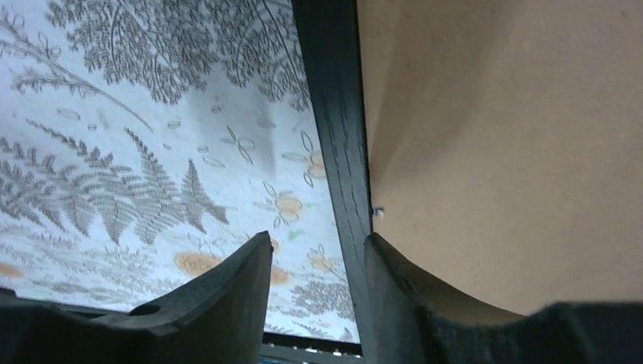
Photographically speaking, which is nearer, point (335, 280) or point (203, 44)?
point (203, 44)

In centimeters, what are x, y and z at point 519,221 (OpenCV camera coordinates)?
(8.6, 1.7, 16.2)

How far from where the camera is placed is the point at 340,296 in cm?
25.9

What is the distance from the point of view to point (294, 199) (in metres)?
0.179

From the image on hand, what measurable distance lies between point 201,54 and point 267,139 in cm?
4.1

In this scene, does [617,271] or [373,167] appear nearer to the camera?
[373,167]

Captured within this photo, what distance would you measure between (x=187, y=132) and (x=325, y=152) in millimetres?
57

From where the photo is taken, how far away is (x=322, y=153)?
0.146m

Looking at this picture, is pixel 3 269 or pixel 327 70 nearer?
pixel 327 70

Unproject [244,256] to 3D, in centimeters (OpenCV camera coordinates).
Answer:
(-2.3, 2.2, 11.3)

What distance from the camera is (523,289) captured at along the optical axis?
20.7 cm

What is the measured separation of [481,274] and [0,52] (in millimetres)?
230

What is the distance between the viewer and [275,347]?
0.366 metres

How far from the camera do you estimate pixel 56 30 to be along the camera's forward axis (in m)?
0.123

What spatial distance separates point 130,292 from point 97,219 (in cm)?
10.9

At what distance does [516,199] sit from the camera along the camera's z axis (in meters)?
0.151

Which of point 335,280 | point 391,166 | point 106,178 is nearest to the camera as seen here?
point 391,166

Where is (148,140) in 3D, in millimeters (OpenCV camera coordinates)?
(-73, -17, 158)

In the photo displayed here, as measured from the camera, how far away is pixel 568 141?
0.128 m

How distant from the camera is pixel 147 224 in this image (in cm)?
21.1

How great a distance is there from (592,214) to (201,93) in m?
0.163

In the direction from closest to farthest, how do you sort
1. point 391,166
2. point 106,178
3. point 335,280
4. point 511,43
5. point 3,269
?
point 511,43 < point 391,166 < point 106,178 < point 335,280 < point 3,269

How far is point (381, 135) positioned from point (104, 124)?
11.3 cm
